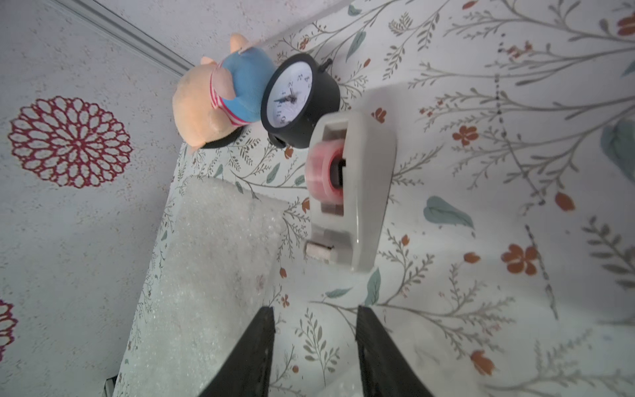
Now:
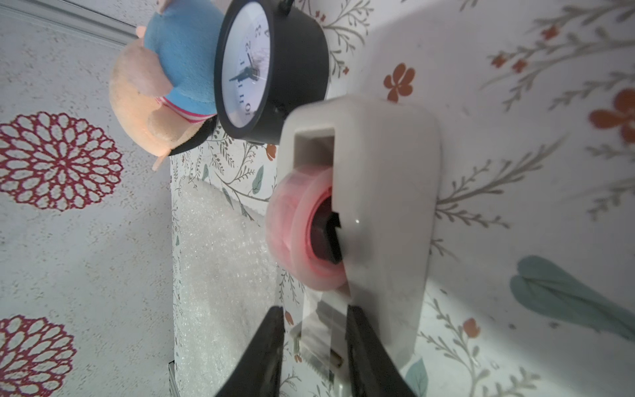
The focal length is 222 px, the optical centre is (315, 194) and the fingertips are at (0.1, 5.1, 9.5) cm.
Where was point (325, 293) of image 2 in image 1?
[328, 223]
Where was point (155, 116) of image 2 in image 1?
[214, 112]
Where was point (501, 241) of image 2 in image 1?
[420, 191]
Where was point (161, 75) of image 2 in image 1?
[231, 87]
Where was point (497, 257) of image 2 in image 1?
[418, 199]
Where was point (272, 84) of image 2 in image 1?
[309, 104]
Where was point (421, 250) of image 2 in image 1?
[383, 199]
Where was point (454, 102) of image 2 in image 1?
[403, 127]
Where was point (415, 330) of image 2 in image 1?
[376, 251]
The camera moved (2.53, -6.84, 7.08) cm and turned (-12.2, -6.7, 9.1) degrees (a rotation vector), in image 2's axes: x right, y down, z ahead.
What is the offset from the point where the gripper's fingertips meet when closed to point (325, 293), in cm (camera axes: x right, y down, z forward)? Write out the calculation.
Match in image 1: (328, 223)
Lens distortion: small
Corrected for the turn = (328, 223) rotated by (12.2, 6.7, -9.1) degrees = (355, 171)
Disparity in y = 171 - 293 = -122 px
Pixels from centre = 171 - 194 = -23 px
Depth = (focal length × move down - pixels from centre × move ahead) / disparity = (222 × (-6.84) - (-23) × 7.08) / (-122) = (-1518.48 - (-162.84)) / (-122) = -1355.64 / (-122) = 11.1 cm
Right of the camera ≈ 0.5 cm
Down from the camera ≈ 4.6 cm
Offset = (right, down, depth) - fingertips = (0.5, 4.6, 11.1) - (0.1, 5.1, 9.5) = (0.4, -0.5, 1.6) cm
Between the fingers? no
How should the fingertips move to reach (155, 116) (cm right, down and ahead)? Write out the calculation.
Match in image 1: (214, 112)
Lens distortion: small
Corrected for the turn = (214, 112) rotated by (12.2, 6.7, -9.1) degrees = (220, 76)
Disparity in x = 220 - 155 = 65 px
Pixels from centre = 220 - 315 = -95 px
Depth = (focal length × move right - pixels from centre × move ahead) / disparity = (222 × 2.53 - (-95) × 7.08) / 65 = (561.66 - (-672.6)) / 65 = 1234.26 / 65 = 19.0 cm
Right of the camera ≈ -13.7 cm
Down from the camera ≈ -6.2 cm
Offset = (right, down, depth) - fingertips = (-13.7, -6.2, 19.0) - (0.1, 5.1, 9.5) = (-13.8, -11.3, 9.5) cm
Between the fingers? no
